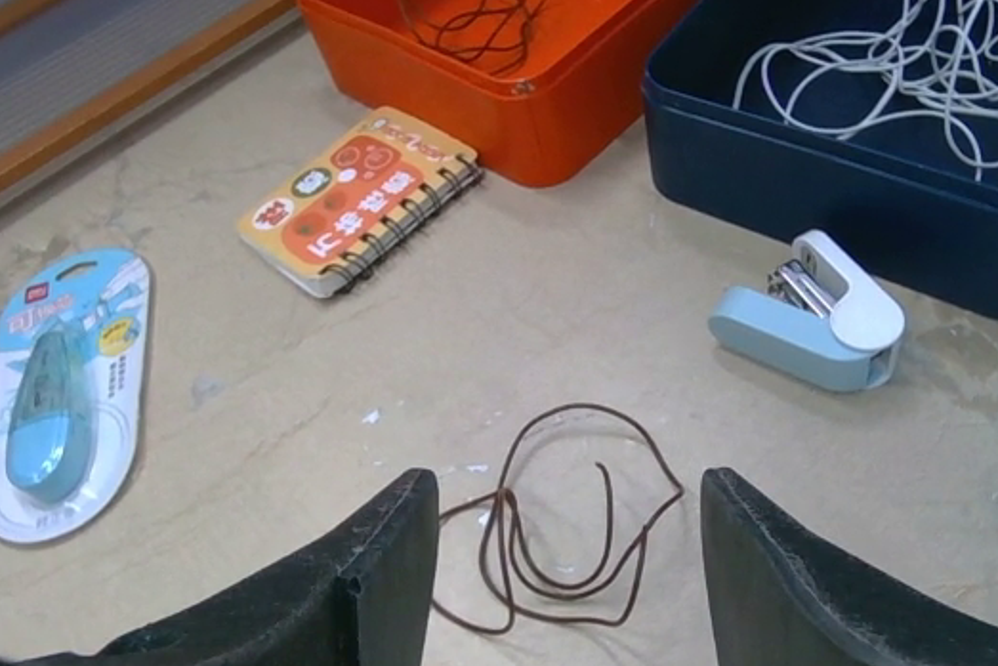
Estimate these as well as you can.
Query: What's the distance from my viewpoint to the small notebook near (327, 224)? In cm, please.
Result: 39.5 centimetres
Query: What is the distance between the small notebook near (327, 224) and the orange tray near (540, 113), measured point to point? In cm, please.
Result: 11.6 centimetres
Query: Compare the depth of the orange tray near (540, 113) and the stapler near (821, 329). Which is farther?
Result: the orange tray
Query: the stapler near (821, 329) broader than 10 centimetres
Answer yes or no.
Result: no
